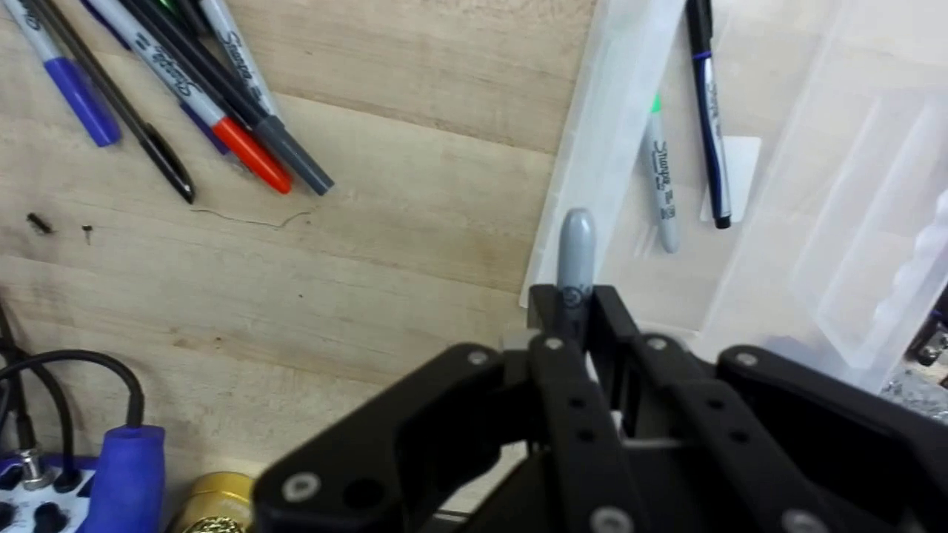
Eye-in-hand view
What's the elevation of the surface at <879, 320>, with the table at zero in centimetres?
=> Its height is 11.8 centimeters.
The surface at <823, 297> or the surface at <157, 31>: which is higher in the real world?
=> The surface at <823, 297> is higher.
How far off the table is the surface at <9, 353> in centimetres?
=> Its height is 1.8 centimeters.
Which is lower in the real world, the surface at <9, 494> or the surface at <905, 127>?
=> It's the surface at <9, 494>.
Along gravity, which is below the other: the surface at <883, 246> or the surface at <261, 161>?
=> It's the surface at <261, 161>.
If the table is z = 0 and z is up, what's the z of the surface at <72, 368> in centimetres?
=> Its height is 0.0 centimeters.
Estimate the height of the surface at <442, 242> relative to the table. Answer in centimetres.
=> It's 0.0 centimeters up.
